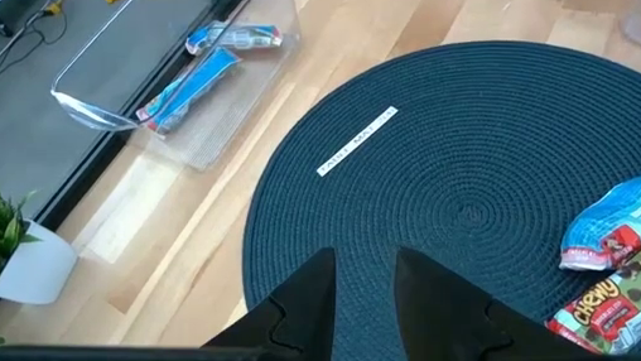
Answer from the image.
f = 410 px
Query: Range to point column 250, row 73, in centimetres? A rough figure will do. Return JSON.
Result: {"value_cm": 47}
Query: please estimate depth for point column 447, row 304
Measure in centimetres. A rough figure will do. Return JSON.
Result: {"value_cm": 7}
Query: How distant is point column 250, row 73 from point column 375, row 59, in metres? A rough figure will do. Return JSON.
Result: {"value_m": 0.14}
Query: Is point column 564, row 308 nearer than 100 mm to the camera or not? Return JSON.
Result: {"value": false}
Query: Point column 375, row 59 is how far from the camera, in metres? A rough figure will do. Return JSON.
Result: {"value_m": 0.43}
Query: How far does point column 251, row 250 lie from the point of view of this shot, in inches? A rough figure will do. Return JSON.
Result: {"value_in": 14}
